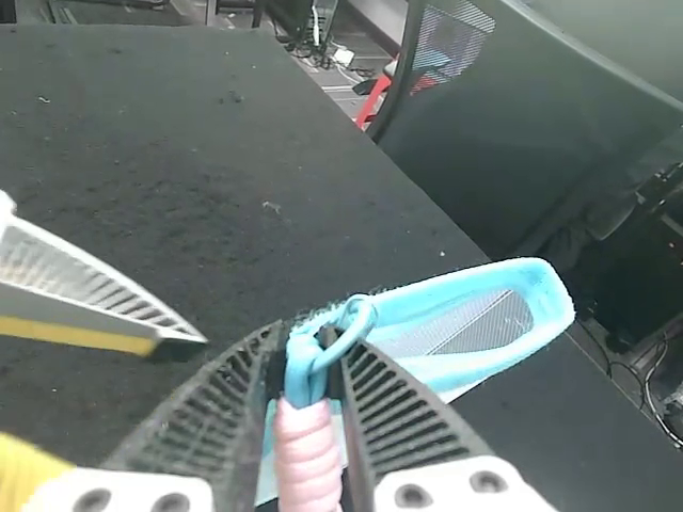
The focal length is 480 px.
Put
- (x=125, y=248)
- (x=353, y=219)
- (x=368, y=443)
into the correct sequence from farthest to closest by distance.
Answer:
(x=353, y=219) → (x=125, y=248) → (x=368, y=443)

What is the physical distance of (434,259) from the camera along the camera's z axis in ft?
1.58

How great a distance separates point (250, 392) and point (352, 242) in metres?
0.37

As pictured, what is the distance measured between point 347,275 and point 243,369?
0.33 meters

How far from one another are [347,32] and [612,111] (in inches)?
78.93

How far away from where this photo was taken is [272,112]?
0.55 meters

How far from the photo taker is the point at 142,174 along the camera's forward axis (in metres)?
0.43

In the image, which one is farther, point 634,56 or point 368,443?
point 634,56

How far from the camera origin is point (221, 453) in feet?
0.27

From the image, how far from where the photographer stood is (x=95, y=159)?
0.42m

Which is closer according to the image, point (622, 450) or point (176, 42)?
point (622, 450)

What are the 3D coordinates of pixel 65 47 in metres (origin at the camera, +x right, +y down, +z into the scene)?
(-0.281, -0.211, 0.505)

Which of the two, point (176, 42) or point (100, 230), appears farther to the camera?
point (176, 42)

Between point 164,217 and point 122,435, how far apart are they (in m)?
0.18

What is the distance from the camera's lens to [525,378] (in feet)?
1.39

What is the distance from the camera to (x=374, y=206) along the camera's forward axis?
0.51 meters

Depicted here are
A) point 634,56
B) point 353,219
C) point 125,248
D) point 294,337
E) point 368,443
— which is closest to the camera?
point 368,443

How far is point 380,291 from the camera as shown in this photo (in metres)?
0.43

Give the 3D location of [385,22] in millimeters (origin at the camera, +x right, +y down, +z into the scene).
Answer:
(245, -1106, 2370)

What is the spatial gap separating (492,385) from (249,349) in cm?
34.6

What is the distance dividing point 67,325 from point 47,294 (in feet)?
0.03

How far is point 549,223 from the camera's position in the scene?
646mm

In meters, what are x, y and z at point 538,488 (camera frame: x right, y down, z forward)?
(0.151, 0.177, 0.362)
